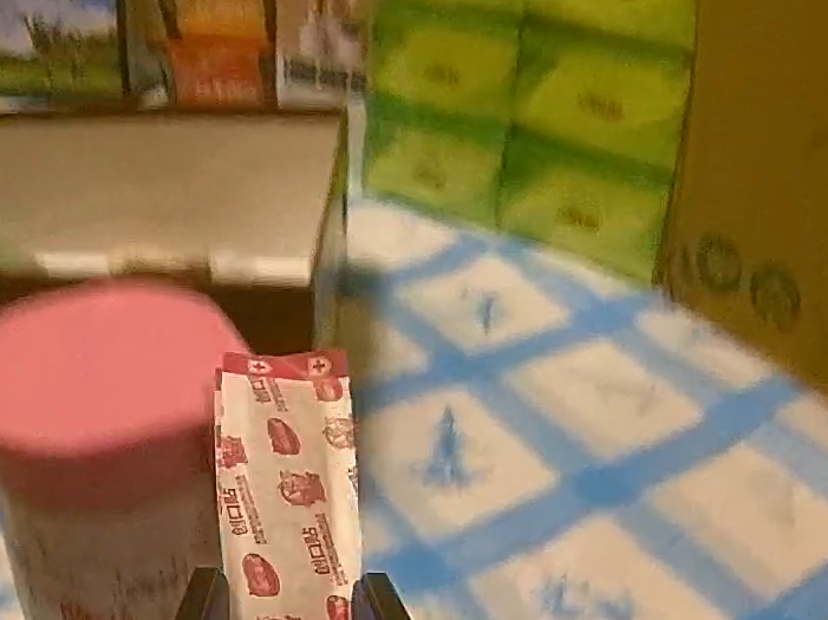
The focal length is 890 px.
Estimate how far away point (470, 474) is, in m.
0.425
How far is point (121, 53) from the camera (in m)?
0.924
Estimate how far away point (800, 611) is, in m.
0.333
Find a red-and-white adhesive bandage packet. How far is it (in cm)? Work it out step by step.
Position in the image: (287, 523)
Edges: (220, 547), (362, 541)
Size in the image = √((362 − 220)² + (547 − 541)²) = 142 px
Real size ≈ 2.5 cm
Depth = focal length × real size ÷ size in the image = 890 × 2.5 ÷ 142 = 15.7 cm
